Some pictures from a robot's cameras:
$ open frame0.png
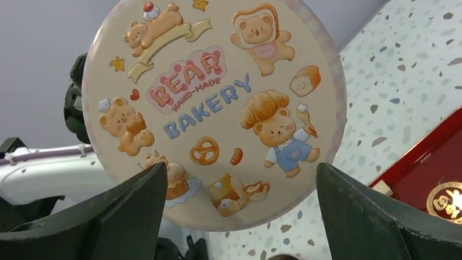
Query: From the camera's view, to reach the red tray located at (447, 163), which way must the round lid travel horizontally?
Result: right
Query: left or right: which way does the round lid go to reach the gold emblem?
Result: right
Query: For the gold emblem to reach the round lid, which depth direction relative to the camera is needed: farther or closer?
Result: closer
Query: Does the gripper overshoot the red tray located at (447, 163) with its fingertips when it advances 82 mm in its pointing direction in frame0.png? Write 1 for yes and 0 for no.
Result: 0
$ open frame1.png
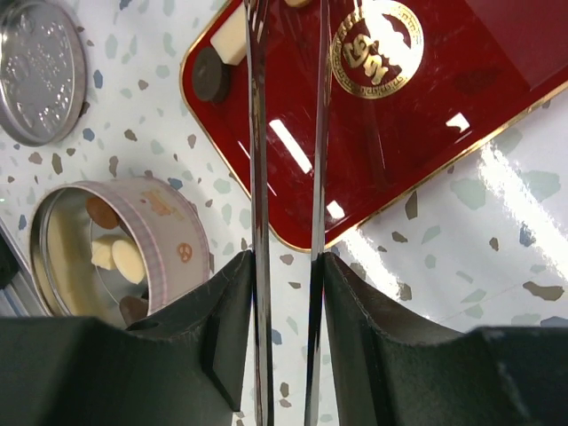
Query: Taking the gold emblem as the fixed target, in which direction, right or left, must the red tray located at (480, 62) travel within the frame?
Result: left
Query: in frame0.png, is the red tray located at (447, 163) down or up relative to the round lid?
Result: down
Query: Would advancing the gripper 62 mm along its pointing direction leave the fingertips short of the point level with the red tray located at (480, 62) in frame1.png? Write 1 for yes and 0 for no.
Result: 1
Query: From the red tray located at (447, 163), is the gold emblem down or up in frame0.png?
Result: down
